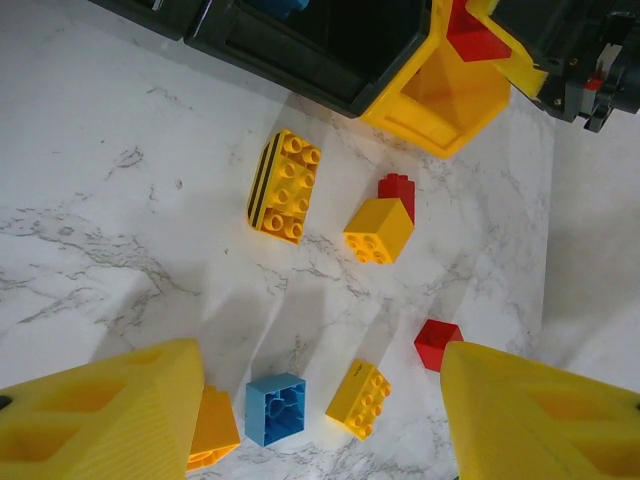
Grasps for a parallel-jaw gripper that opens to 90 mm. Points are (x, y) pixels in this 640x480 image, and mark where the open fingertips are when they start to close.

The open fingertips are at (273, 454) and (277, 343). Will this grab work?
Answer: Yes

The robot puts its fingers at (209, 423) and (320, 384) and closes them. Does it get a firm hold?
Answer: No

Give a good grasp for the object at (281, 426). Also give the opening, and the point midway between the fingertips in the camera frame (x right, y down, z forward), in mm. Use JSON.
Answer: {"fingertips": [[266, 343], [270, 459]], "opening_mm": 75, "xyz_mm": [-32, 103, 244]}

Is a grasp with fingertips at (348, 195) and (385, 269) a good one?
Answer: Yes

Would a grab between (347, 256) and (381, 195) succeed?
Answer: Yes

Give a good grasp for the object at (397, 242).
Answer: [[367, 276], [374, 185]]

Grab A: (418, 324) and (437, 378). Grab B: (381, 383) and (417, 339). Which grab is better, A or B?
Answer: A

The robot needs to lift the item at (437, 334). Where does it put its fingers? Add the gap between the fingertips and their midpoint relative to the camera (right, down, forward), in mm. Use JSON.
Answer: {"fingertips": [[426, 380], [439, 311]], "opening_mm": 67, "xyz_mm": [110, 103, 376]}

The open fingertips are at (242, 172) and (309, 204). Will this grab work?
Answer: Yes

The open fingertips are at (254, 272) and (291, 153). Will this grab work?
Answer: No

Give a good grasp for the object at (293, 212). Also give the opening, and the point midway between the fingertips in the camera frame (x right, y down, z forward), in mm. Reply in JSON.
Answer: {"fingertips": [[255, 248], [280, 124]], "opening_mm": 79, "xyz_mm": [-31, -32, 239]}

